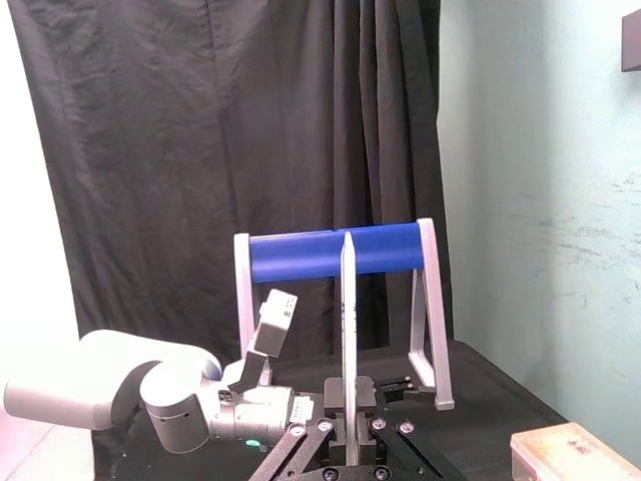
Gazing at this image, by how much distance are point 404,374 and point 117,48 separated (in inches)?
52.26

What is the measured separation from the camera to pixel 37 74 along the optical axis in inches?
52.35

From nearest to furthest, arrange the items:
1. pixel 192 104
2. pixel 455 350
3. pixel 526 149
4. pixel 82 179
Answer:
pixel 455 350
pixel 526 149
pixel 192 104
pixel 82 179

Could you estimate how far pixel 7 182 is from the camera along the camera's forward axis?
138.6 cm

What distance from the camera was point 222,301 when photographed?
133.7 centimetres

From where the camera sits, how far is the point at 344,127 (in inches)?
42.24

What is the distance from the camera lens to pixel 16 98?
1.340 metres

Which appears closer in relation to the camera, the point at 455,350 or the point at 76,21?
the point at 455,350

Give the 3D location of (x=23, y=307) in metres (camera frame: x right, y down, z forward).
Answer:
(-1.120, 0.224, 1.454)

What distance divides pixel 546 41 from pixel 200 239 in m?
1.096

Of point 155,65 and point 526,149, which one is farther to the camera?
point 155,65

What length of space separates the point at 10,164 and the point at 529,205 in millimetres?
1670

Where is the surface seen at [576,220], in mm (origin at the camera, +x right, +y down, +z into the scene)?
(528, -54, 820)

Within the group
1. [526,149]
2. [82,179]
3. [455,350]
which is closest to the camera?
[455,350]

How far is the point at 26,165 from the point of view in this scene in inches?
53.89

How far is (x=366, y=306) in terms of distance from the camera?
1129 millimetres

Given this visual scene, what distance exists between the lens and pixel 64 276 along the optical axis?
1.411 metres

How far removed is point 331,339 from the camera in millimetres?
1210

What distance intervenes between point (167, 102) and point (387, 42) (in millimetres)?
756

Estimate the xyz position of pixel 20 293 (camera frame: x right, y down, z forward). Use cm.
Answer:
(-112.4, 17.1, 144.5)

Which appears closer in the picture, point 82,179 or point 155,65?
point 155,65

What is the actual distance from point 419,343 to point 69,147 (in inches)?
53.18

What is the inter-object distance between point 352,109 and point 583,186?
584 mm
